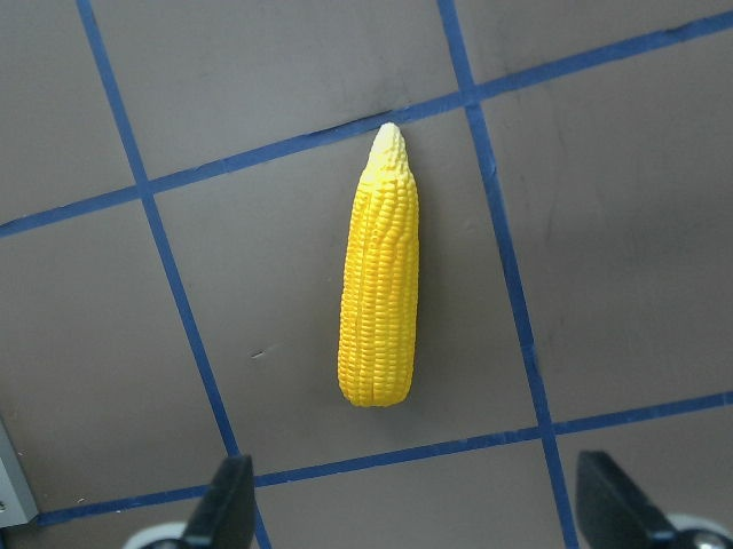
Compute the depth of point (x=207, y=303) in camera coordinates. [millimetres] Looks like 396 millimetres.
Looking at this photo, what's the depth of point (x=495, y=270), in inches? Somewhere near 14.4 inches.
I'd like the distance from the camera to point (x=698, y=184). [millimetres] I'd estimate 337 millimetres.
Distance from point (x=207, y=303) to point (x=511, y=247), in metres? 0.224 metres
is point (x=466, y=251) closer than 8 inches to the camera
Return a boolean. False
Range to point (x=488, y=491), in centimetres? About 39.9 centimetres.
